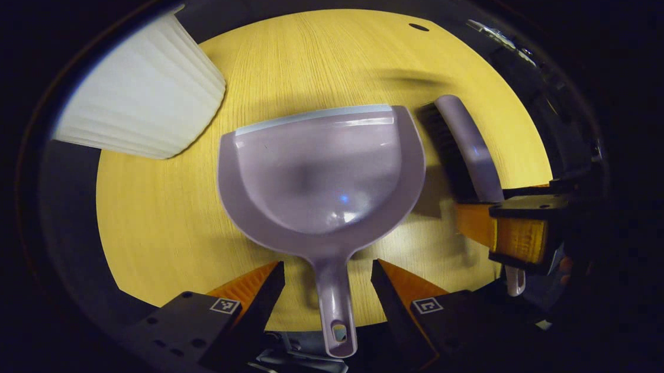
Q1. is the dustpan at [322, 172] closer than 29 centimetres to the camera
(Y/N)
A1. Y

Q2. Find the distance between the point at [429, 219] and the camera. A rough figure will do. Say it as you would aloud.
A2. Seventeen centimetres

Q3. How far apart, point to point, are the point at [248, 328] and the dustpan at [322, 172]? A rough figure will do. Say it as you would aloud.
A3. Fourteen centimetres

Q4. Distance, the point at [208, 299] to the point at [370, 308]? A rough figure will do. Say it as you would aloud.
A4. Seventeen centimetres

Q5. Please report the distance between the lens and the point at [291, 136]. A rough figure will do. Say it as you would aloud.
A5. Seventeen centimetres

